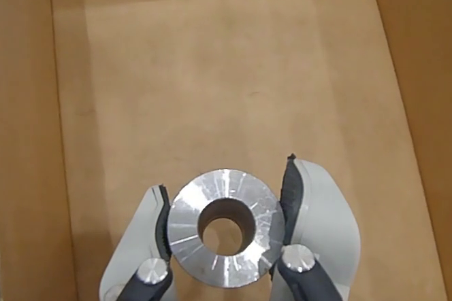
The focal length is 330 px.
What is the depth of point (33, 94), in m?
0.146
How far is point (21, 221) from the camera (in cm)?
12.1
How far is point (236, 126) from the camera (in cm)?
18.4
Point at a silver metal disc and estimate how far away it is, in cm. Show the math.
Pixel: (237, 196)
Edge pixels: (226, 169), (226, 287)
Span in the image = 287 - 169 = 118 px
Physical span ≈ 4.0 cm
Depth = focal length * physical span / span in the image = 330 * 4.0 / 118 = 11.2 cm
